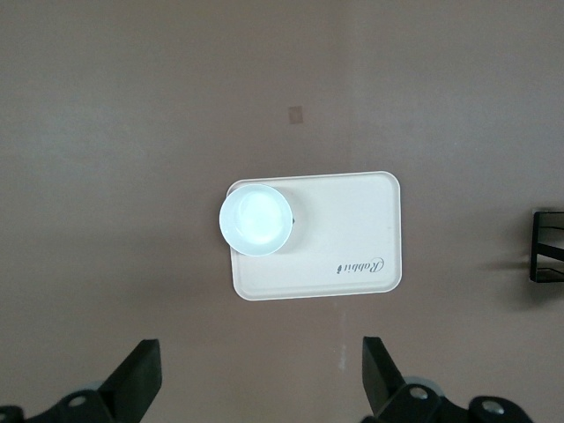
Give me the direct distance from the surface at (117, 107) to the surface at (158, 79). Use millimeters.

85

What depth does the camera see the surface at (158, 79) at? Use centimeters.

58

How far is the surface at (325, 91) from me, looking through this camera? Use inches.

23

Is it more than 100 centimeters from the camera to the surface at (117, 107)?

No

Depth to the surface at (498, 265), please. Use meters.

0.62

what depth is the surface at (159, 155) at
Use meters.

0.59

